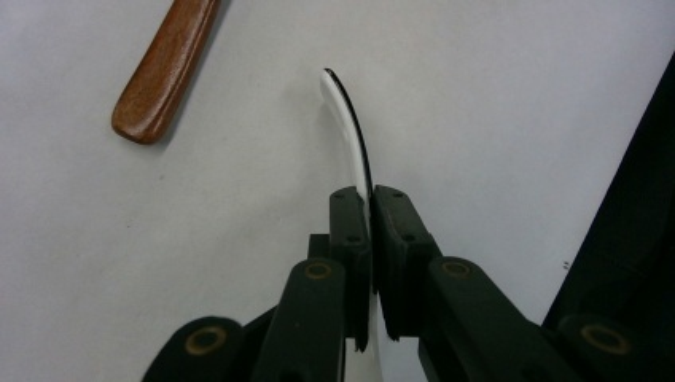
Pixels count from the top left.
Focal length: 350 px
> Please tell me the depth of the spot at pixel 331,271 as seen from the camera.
0.069 meters
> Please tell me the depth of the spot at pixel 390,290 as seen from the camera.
0.079 meters
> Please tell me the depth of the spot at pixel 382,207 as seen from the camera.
0.089 meters
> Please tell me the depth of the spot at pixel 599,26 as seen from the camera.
0.142 meters
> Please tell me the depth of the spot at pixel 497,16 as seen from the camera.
0.136 meters
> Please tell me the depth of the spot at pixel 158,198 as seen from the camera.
0.115 meters
